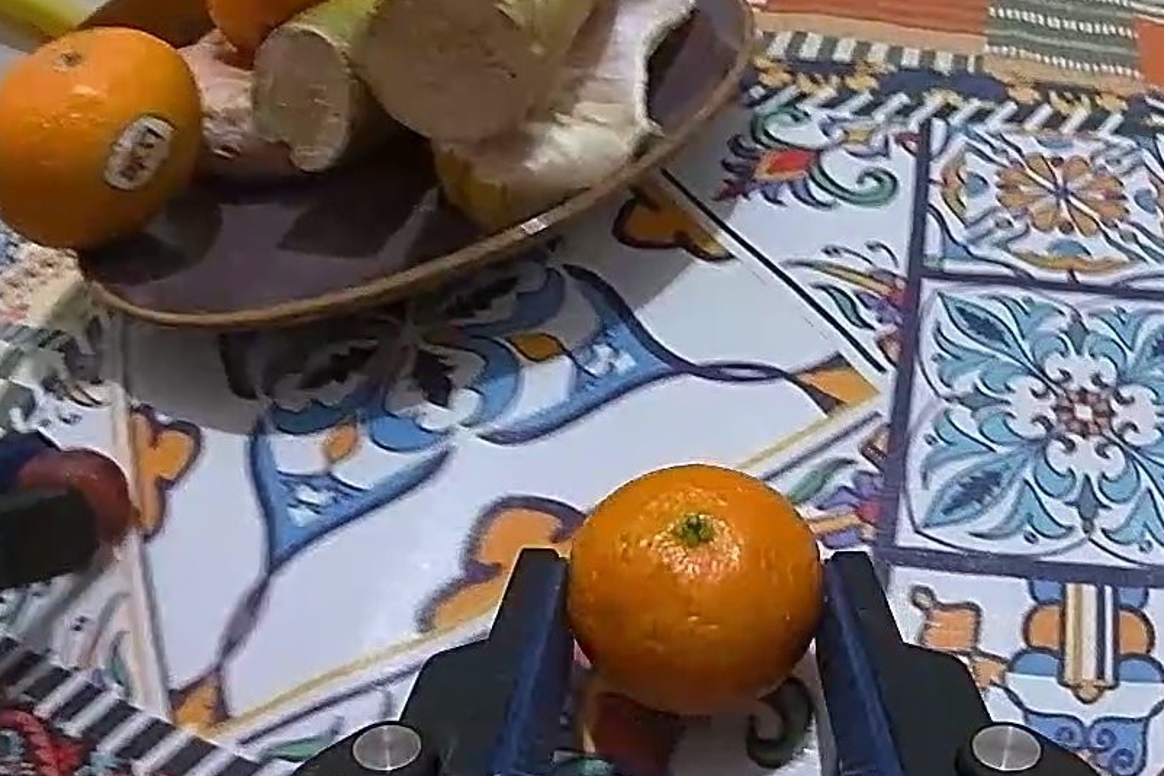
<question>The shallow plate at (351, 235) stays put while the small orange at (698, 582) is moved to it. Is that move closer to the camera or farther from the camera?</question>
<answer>Farther</answer>
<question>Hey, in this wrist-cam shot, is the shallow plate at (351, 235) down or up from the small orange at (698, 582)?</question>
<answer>Up</answer>
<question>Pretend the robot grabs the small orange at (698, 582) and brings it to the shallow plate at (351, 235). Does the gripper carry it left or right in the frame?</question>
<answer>Left</answer>
